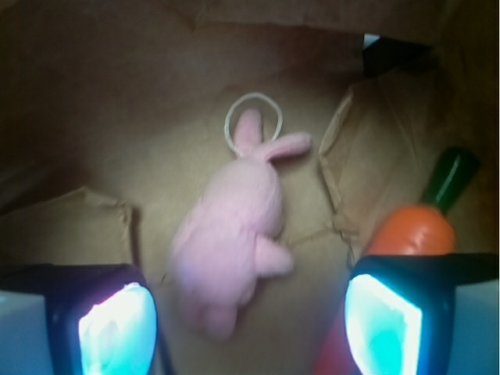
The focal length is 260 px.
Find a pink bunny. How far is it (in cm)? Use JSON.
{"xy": [224, 249], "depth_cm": 9.7}
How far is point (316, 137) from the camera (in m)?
0.133
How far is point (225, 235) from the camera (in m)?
0.098
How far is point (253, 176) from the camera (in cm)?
10.6
